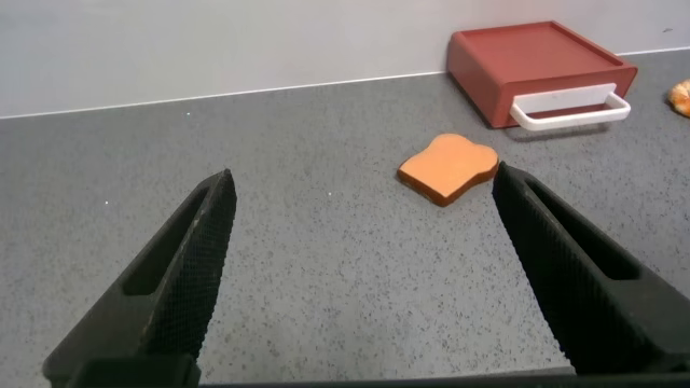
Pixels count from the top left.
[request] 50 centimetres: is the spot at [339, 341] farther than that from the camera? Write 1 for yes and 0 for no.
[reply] 0
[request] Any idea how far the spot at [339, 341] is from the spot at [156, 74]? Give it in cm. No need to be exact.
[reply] 62 centimetres
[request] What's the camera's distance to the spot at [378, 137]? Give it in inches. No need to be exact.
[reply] 21 inches
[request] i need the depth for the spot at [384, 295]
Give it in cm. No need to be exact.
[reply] 35 centimetres
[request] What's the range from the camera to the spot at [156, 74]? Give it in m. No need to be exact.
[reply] 0.67 metres
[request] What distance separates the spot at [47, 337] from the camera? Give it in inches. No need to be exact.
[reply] 13 inches
